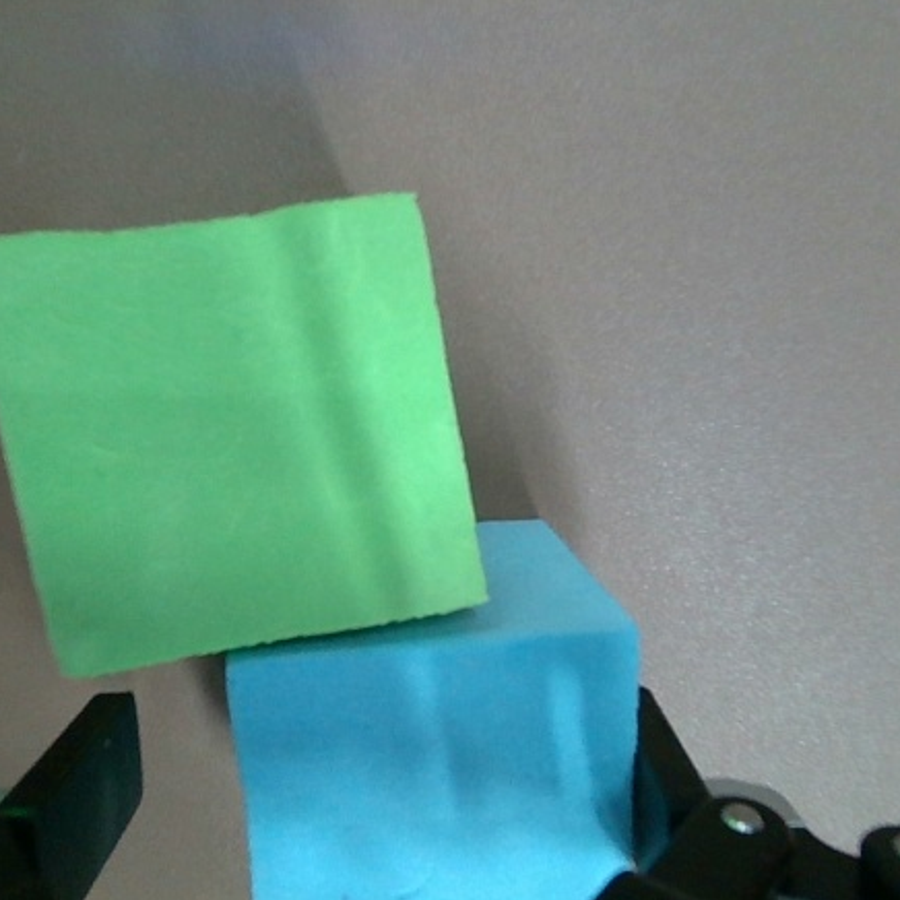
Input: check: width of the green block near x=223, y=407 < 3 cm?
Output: No.
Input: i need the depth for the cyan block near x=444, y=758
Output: Somewhere near 11.8 cm.
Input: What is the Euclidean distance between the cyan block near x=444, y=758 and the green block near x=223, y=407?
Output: 6.1 cm
